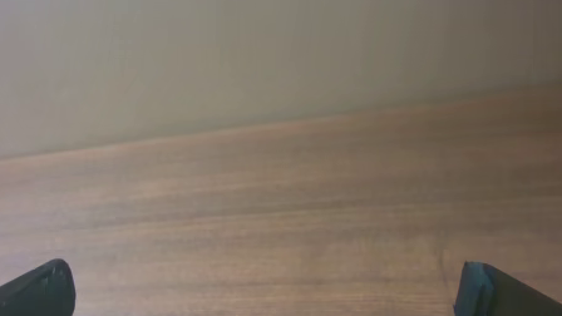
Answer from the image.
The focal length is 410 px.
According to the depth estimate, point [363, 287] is 32.8 cm from the camera.
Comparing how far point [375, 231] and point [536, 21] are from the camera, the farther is point [536, 21].
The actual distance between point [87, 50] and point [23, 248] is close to 31.7 cm.
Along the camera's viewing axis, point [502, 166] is 42.9 cm out.
